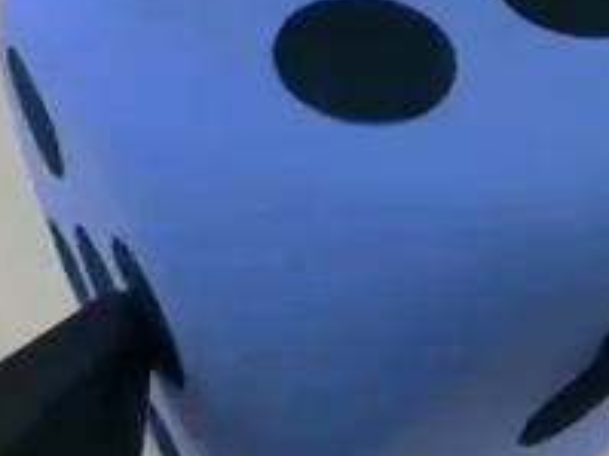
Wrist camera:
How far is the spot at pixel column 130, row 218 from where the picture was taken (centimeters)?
The spot at pixel column 130, row 218 has a depth from the camera of 9.5 cm.
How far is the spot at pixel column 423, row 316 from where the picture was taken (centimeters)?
The spot at pixel column 423, row 316 has a depth from the camera of 8.9 cm.
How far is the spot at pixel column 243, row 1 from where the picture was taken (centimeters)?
The spot at pixel column 243, row 1 has a depth from the camera of 9.4 cm.
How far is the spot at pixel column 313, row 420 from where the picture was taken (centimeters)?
The spot at pixel column 313, row 420 has a depth from the camera of 9.5 cm.
